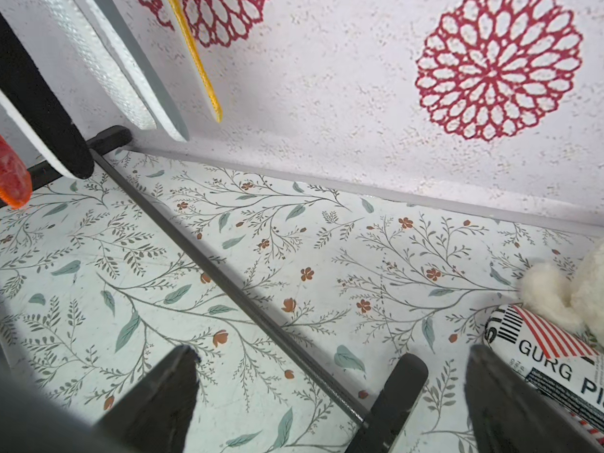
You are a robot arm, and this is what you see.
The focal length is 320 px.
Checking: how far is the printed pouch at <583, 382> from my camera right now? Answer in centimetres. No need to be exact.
Somewhere near 26 cm.

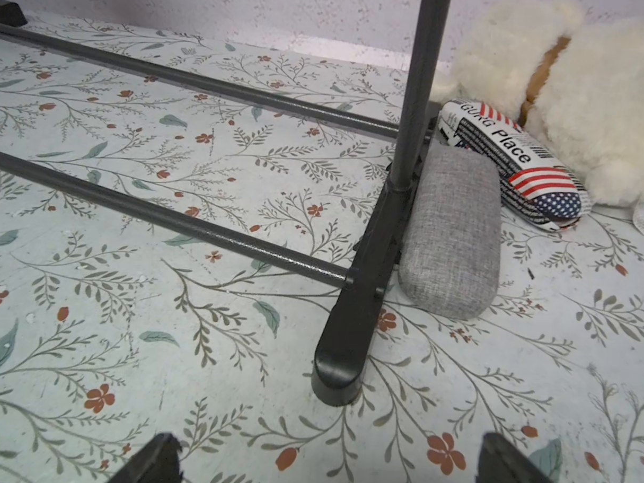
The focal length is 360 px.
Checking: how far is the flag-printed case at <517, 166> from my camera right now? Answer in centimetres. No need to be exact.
Somewhere near 29 cm.

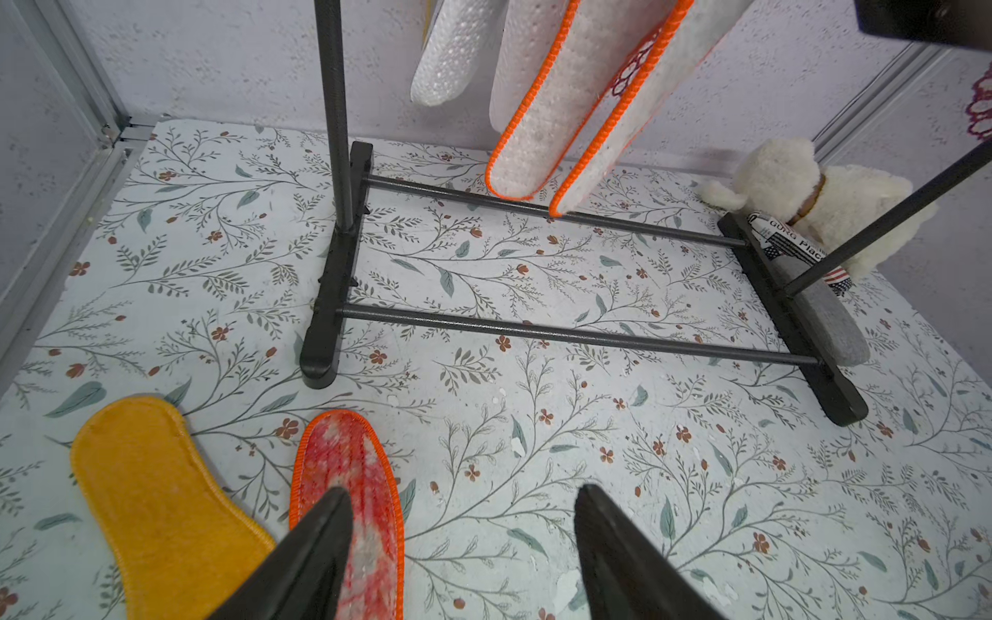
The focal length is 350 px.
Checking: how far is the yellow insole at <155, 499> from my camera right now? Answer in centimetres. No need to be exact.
Somewhere near 23 cm.

